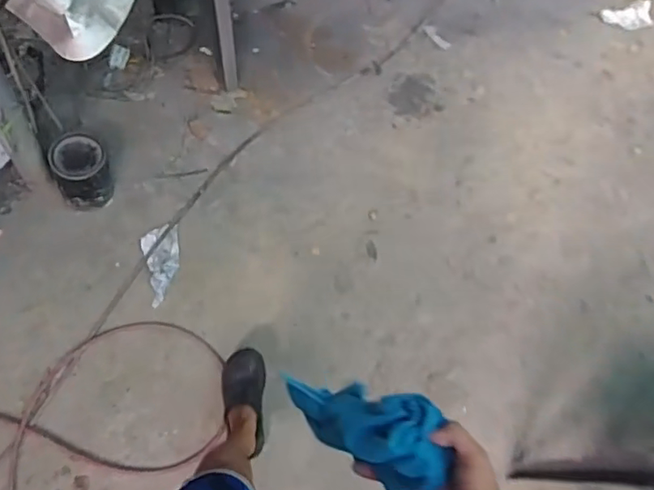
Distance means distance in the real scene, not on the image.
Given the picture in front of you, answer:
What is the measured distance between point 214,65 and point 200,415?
1166 mm

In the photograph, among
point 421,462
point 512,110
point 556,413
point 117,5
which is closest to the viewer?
point 421,462

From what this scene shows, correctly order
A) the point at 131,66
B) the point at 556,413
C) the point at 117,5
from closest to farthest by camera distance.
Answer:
the point at 117,5 → the point at 556,413 → the point at 131,66

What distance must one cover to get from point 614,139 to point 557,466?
109.5 centimetres

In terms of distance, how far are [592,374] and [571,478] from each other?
406mm

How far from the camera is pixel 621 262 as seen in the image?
6.079ft

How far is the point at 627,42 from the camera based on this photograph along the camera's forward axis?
86.01 inches

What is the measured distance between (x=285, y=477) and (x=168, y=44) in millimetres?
1508

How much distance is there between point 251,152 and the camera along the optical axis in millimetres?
1767

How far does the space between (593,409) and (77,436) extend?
52.54 inches

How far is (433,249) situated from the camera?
1696mm

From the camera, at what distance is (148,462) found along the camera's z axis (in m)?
1.363

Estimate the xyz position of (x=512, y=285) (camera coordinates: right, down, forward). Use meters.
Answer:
(0.494, 0.113, 1.680)

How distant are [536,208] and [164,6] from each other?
4.626ft

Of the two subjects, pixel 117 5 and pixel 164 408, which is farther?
pixel 164 408

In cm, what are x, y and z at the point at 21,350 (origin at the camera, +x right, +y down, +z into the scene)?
(-86.5, 29.8, 141.8)

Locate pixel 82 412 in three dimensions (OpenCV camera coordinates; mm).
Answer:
(-652, 444, 1359)

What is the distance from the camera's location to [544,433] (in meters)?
1.547

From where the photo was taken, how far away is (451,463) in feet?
2.007

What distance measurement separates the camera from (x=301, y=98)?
1980mm

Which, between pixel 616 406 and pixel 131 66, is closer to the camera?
pixel 616 406

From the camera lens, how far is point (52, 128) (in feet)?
5.403

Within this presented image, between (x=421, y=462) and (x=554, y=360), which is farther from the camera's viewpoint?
(x=554, y=360)
